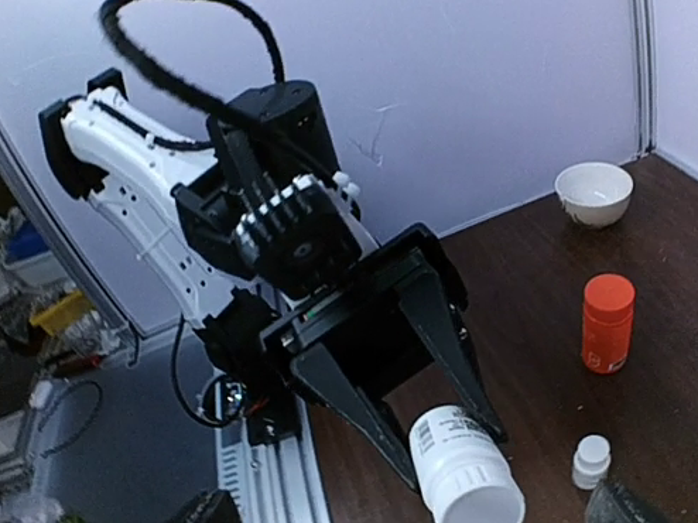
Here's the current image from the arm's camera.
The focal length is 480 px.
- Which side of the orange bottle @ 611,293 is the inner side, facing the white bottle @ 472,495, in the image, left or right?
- left
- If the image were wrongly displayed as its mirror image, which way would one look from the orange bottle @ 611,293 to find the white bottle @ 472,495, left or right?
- right
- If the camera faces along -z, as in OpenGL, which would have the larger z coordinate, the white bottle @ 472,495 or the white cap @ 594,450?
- the white bottle
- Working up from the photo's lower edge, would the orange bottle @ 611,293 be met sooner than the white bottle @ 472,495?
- no
